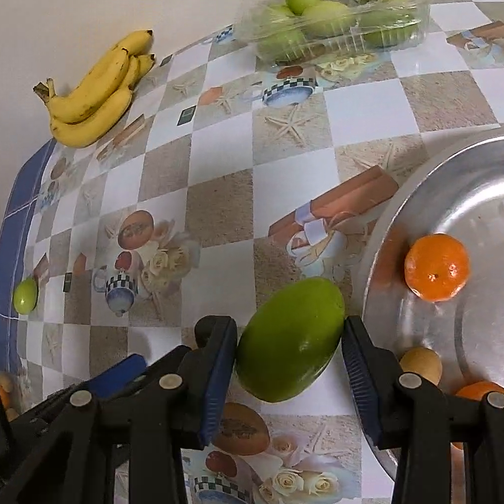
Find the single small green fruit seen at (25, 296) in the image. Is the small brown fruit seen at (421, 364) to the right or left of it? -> right
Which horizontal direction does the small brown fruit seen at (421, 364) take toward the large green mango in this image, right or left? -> left
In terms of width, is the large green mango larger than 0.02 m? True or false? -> true
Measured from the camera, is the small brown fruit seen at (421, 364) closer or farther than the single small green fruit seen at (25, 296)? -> closer
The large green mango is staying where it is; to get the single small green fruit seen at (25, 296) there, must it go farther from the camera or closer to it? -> closer
